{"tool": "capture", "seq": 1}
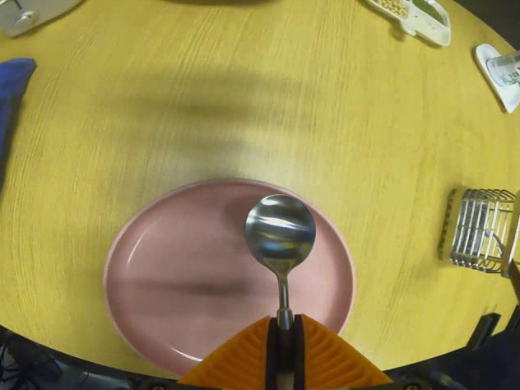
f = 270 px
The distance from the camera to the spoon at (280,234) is 140mm.
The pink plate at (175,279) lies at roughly 210mm from the camera.
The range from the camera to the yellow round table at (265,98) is 236mm.
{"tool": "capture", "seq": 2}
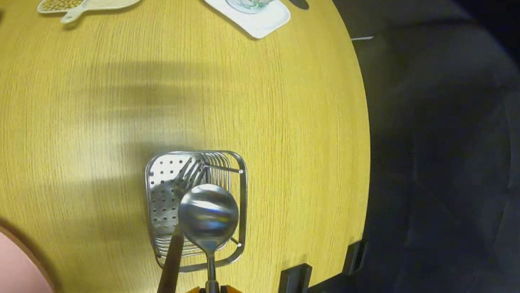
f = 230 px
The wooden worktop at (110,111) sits 223mm from the camera.
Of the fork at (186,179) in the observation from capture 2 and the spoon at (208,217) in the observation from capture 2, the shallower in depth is the spoon.
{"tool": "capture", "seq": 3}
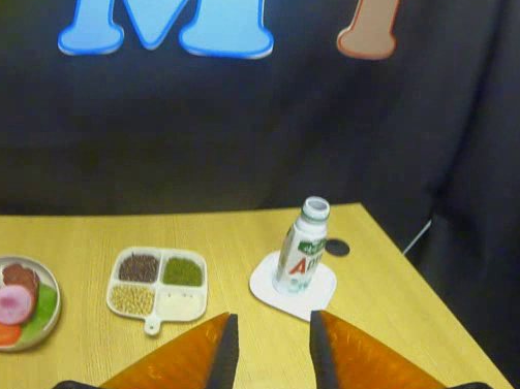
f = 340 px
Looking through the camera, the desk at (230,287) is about 584mm away.
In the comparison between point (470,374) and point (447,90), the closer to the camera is point (470,374).
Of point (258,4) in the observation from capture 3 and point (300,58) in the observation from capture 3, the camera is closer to point (258,4) in the observation from capture 3.
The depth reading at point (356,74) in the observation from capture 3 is 623mm.
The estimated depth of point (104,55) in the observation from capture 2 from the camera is 222mm.
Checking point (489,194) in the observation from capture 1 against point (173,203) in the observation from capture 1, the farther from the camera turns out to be point (489,194) in the observation from capture 1.
